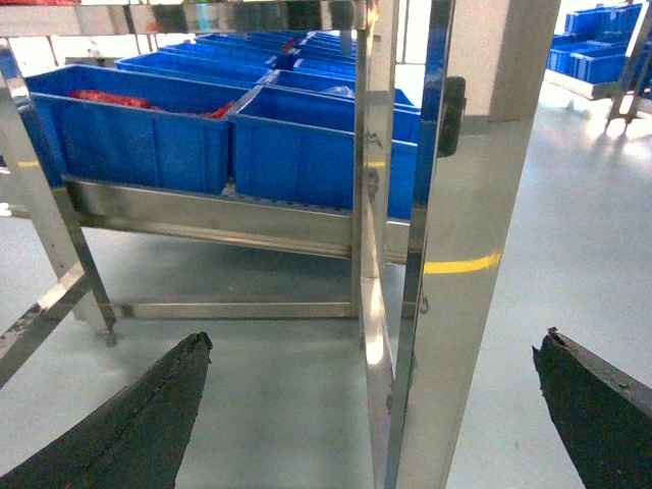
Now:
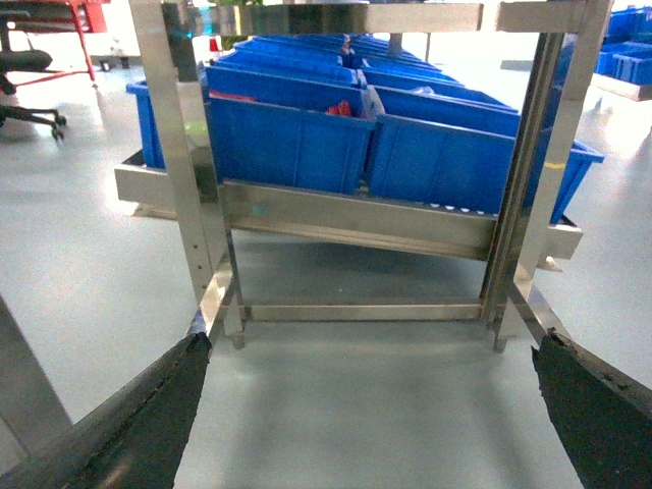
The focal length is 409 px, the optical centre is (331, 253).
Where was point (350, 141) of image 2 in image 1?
[205, 140]
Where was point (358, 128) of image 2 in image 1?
[208, 128]
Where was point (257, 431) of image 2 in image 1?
hidden
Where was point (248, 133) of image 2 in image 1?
[103, 134]
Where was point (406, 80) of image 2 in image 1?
[328, 80]
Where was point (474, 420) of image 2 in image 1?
[316, 417]
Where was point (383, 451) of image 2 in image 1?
[213, 447]
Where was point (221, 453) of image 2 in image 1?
hidden
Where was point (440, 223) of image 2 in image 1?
[300, 221]
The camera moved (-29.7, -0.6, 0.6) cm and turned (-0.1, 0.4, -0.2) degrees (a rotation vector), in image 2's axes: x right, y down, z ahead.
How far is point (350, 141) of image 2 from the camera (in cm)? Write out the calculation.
Match in image 1: (205, 140)
Lens distortion: small
With the camera's turn undone = (205, 140) rotated by (0.1, -0.4, 0.2) degrees = (202, 139)
Shift in x = 202 - 350 = -148 px
Pixels from centre = 202 - 331 = -129 px
Depth = (focal length * move right - pixels from centre * move ahead) / shift = (409 * (-29.7) - (-129) * 0.6) / (-148) = (-12147.3 - (-77.4)) / (-148) = -12069.9 / (-148) = 81.6 cm
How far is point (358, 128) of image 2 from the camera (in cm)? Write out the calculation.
Match in image 1: (208, 128)
Lens distortion: small
With the camera's turn undone = (208, 128) rotated by (0.1, -0.4, 0.2) degrees = (205, 127)
Shift in x = 205 - 358 = -153 px
Pixels from centre = 205 - 331 = -126 px
Depth = (focal length * move right - pixels from centre * move ahead) / shift = (409 * (-29.7) - (-126) * 0.6) / (-153) = (-12147.3 - (-75.6)) / (-153) = -12071.7 / (-153) = 78.9 cm
